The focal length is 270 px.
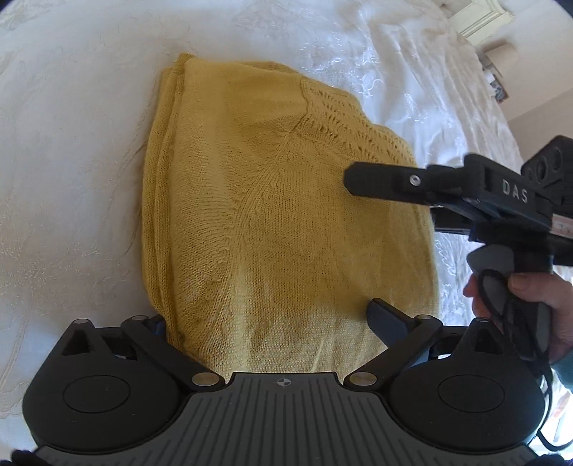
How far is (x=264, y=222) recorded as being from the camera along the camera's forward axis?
0.430 ft

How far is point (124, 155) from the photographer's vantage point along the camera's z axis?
12.2cm

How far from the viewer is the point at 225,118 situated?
0.458 ft

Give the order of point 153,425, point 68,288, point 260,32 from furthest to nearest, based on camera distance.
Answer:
point 260,32 → point 68,288 → point 153,425

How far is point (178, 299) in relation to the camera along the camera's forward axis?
0.110 meters

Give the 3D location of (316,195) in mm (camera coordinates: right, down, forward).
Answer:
(18, -25, 147)

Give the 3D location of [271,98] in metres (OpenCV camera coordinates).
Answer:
(-0.008, -0.089, 0.152)

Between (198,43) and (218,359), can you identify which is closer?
(218,359)

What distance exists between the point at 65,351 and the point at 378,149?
0.719 feet

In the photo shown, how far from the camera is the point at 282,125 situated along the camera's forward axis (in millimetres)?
145

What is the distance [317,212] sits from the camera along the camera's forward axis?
145mm

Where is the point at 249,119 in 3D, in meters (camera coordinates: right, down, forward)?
(-0.019, -0.068, 0.140)

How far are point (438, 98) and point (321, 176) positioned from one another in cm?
37.6

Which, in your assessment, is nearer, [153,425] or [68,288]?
[153,425]

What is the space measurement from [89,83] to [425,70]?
1.741 feet

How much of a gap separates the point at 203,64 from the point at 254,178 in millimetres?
92

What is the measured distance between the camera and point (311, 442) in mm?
42

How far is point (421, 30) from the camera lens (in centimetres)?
54.3

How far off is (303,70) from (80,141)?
18.5cm

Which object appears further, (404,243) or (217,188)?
(404,243)

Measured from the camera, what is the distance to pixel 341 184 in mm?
156

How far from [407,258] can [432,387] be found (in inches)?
5.04

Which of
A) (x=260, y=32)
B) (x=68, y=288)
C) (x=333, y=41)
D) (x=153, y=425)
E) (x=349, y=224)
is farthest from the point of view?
(x=333, y=41)
